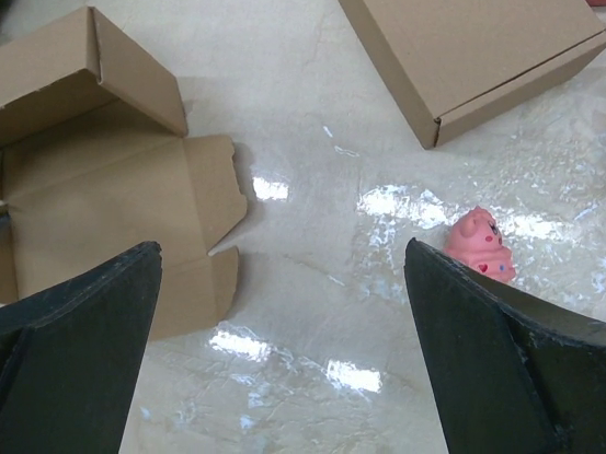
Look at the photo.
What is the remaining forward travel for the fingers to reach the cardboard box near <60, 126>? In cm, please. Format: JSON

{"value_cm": 19.2}

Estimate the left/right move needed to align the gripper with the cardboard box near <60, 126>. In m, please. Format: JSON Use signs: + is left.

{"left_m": 0.185}

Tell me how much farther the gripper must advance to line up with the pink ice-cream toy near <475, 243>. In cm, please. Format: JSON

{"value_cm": 4.4}

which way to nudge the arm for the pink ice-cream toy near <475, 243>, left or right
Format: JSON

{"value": "right"}

